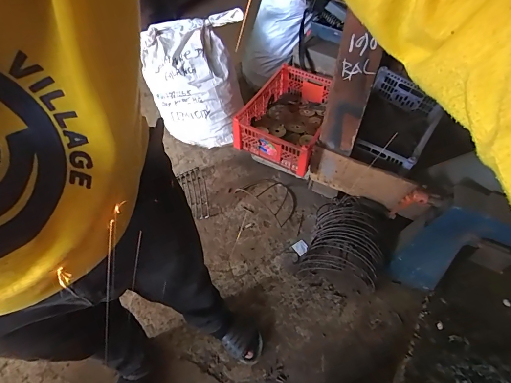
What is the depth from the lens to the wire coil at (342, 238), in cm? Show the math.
Opposite edges: (369, 199), (335, 286)
Actual size parallel to the image plane ~ 34.9 cm
Size in pixels = sqrt((369 - 335)**2 + (286 - 199)**2) = 93 px
Focal length ~ 330 px
Distance = focal length * actual size / size in pixels = 330 * 34.9 / 93 = 123.8 cm
